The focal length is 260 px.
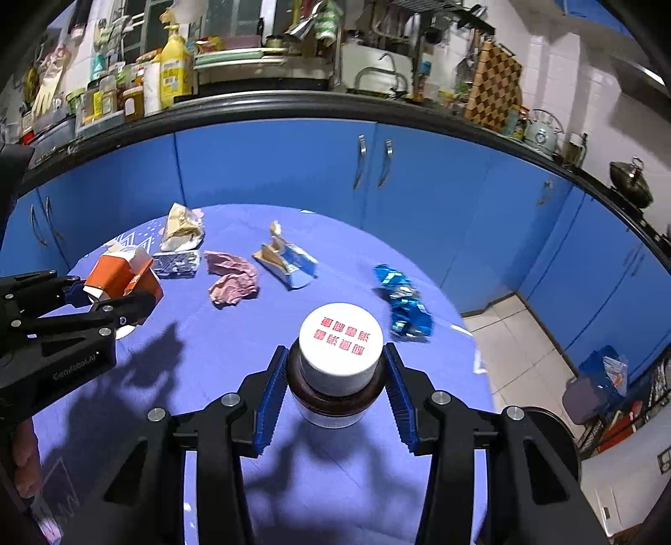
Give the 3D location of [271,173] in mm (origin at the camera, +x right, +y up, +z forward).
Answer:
(-116, 202, 430)

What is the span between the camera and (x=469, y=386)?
8.02 inches

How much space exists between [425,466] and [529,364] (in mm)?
1132

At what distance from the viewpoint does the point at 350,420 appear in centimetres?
10.5

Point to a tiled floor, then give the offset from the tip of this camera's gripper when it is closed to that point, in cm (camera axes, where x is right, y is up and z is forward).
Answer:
[515,331], offset (89.2, -19.7, 90.5)

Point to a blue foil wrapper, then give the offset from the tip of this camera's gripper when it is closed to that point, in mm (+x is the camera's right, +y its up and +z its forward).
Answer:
(404,304), offset (67, 17, 116)

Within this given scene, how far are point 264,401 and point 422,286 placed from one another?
26.4cm

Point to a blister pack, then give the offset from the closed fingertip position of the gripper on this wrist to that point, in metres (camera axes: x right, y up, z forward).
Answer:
(176, 264), offset (-0.182, 0.059, 0.126)

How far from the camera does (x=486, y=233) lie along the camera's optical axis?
74.7 centimetres

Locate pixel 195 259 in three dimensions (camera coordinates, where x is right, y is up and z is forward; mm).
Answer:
(-172, 31, 284)

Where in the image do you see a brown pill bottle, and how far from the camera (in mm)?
(339, 356), 82 mm

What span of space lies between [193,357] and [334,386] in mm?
172

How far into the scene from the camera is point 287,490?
13.1 cm

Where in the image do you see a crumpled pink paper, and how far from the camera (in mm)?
(231,279), 255 mm

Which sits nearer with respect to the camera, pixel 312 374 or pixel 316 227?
pixel 312 374

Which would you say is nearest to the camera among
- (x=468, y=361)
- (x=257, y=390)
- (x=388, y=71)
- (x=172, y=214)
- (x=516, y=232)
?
(x=257, y=390)

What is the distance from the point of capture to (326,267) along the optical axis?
0.309m

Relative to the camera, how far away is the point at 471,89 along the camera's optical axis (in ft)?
2.396

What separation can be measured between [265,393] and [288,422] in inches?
4.52

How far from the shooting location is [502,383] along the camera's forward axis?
2.706ft

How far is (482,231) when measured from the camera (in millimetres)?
733

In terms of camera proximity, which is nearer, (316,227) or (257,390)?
(257,390)

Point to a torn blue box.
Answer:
(287, 262)
